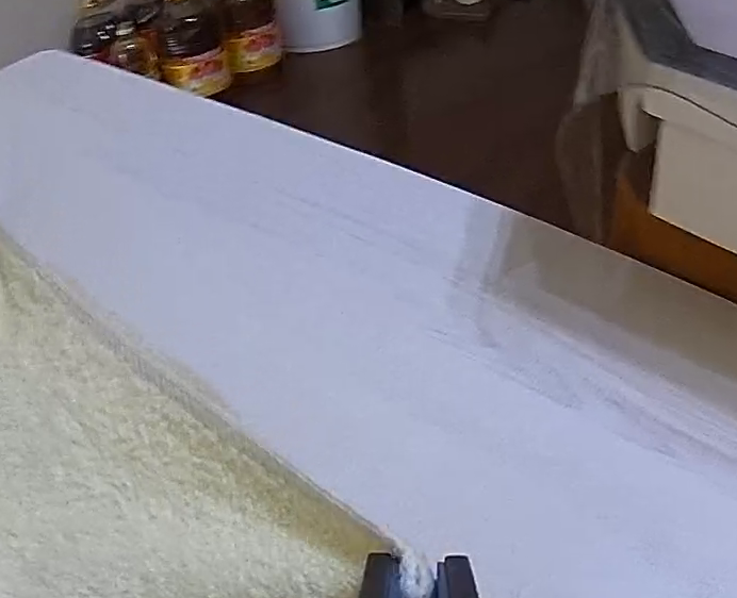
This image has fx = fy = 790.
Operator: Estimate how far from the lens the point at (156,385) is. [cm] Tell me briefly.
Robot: Depth: 22.7 cm.
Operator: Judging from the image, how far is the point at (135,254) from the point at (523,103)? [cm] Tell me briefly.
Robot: Looks like 163.0 cm.
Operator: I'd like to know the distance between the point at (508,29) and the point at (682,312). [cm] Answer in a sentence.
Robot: It comes to 211.9 cm.
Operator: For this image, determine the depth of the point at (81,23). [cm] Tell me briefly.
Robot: Depth: 178.7 cm.
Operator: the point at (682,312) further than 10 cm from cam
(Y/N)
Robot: Y.
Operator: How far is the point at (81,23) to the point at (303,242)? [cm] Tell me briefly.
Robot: Just about 174.1 cm.
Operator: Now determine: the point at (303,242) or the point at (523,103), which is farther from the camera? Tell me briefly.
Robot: Farther: the point at (523,103)
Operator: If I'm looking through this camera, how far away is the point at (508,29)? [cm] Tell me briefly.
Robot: Around 221.4 cm.
